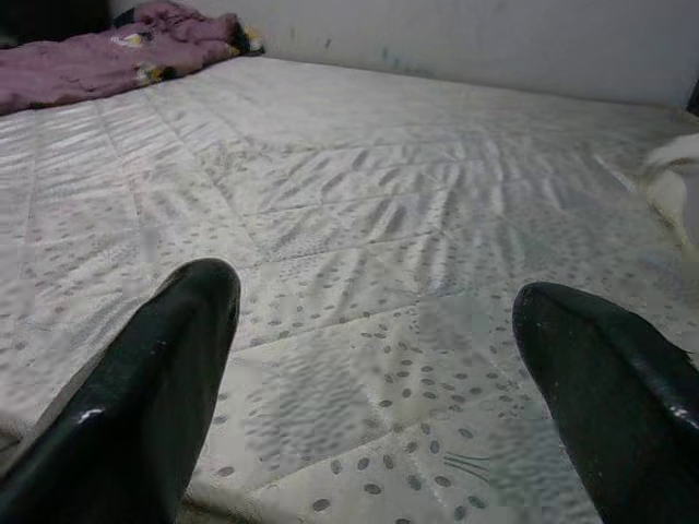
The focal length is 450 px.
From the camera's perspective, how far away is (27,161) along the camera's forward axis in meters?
0.58

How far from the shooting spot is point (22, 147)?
619 mm

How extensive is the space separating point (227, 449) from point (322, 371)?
79 millimetres

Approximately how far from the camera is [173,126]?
29.41 inches

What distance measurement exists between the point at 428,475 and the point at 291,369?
0.362 feet

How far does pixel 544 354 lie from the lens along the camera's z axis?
0.09m

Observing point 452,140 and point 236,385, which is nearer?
point 236,385

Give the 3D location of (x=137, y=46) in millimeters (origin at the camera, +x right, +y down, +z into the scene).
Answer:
(-578, -571, 1197)

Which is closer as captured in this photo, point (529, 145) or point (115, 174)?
point (115, 174)

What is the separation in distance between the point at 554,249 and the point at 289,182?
0.33 metres

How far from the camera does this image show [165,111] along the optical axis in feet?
2.68

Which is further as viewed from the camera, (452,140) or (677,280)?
(452,140)

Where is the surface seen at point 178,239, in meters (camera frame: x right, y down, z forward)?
(-0.169, -0.018, 0.435)

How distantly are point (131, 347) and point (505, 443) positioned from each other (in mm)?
254

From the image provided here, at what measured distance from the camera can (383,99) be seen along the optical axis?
1034 millimetres

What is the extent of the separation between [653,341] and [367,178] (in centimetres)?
55.2

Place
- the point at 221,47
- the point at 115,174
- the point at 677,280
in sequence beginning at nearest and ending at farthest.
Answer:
the point at 677,280
the point at 115,174
the point at 221,47

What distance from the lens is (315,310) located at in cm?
35.5

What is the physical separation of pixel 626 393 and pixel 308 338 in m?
0.27

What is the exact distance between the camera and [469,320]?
36.1 centimetres

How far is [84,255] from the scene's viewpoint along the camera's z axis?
399 mm

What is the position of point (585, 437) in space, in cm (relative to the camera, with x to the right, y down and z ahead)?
(4.1, 3.1, 7.6)

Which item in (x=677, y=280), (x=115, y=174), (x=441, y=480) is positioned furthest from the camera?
(x=115, y=174)
